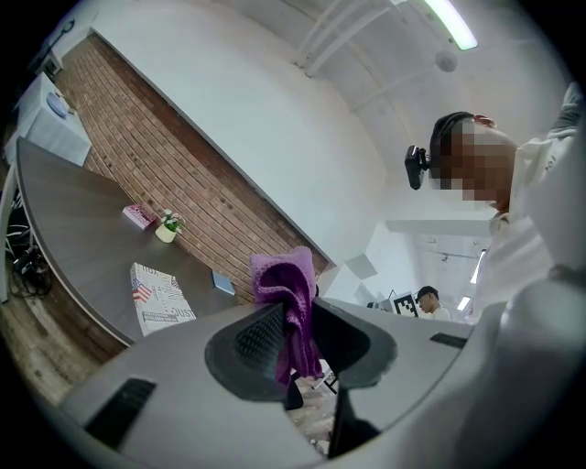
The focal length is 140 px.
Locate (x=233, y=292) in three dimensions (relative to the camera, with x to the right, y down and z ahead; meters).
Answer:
(-0.397, 0.397, 0.807)

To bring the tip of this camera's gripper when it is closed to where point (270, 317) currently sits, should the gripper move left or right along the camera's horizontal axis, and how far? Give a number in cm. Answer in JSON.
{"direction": "left", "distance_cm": 2.4}

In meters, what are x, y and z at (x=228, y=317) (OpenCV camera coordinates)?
(-0.039, 0.050, 0.068)

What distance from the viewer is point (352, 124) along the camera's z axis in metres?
1.359

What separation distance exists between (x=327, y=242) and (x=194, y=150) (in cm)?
129.5

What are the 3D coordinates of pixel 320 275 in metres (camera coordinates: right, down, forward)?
(0.264, 0.457, 1.385)

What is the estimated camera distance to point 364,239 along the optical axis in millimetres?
1260

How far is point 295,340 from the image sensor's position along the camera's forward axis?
98 mm

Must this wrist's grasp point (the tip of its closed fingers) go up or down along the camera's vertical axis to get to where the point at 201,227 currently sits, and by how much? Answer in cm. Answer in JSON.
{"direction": "up", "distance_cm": 8.0}

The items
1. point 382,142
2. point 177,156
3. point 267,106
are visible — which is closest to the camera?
point 177,156

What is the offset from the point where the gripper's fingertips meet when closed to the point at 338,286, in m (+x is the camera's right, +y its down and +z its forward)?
(0.408, 0.481, 1.149)

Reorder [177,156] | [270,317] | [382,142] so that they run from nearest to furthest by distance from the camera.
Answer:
[270,317] → [177,156] → [382,142]

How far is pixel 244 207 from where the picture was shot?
3.284 feet

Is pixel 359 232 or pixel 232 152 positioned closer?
pixel 232 152

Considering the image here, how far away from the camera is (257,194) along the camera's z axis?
103.8 centimetres

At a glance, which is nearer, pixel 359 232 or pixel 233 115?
pixel 233 115

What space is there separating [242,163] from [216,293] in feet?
2.687

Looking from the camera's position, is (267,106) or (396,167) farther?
(396,167)

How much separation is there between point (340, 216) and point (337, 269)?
1.689 feet

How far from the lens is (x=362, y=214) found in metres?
1.434

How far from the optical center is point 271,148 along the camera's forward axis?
36.36 inches

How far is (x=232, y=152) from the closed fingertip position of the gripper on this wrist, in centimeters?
99.6

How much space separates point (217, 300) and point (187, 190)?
29.47 inches

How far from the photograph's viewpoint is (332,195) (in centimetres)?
121.6

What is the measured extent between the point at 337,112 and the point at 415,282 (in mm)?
4069

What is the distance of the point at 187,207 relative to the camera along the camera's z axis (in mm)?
802

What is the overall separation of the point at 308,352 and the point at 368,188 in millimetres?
1747
